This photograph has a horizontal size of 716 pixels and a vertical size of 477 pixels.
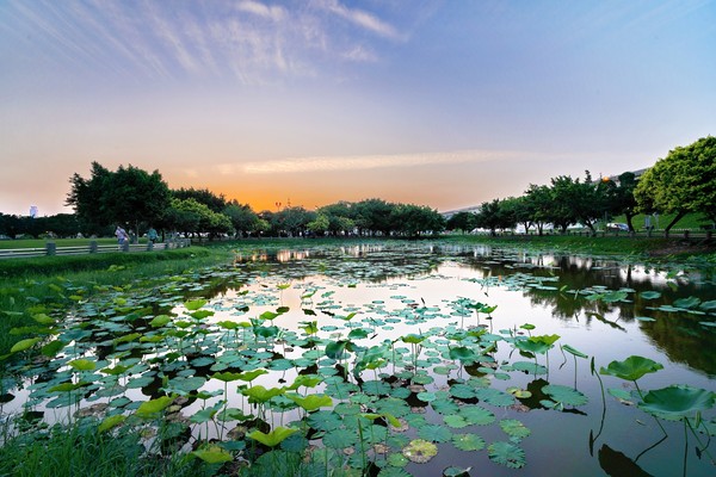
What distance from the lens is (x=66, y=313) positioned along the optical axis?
767 cm

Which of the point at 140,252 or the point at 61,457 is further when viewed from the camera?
the point at 140,252

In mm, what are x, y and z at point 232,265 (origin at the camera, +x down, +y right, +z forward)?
(1498, -7024, 19562)

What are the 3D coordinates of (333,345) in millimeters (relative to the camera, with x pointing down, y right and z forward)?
(1154, -264, 3789)

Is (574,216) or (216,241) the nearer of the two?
(574,216)

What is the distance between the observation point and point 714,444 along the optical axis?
9.14 ft

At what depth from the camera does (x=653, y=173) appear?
2356cm

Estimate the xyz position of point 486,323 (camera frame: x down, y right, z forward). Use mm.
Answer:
(1602, 2408, 6582)

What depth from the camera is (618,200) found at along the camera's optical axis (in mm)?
33094

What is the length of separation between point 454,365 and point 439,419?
140 cm

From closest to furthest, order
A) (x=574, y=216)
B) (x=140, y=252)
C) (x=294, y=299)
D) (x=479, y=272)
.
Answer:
(x=294, y=299) → (x=479, y=272) → (x=140, y=252) → (x=574, y=216)

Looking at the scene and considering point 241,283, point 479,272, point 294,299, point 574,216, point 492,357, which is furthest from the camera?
point 574,216

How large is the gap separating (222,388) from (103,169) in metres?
33.9

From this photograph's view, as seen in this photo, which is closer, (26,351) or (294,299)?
(26,351)

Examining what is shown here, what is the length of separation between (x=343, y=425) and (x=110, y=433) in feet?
6.36

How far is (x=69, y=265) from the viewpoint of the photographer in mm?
13375

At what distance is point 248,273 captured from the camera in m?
15.3

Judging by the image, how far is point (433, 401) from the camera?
3531mm

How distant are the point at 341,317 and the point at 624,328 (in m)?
5.01

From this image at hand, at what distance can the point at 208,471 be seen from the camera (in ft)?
8.07

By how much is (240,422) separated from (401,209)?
66.2 m

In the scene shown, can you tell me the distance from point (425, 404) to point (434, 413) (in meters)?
0.19

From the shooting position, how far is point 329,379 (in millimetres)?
4078
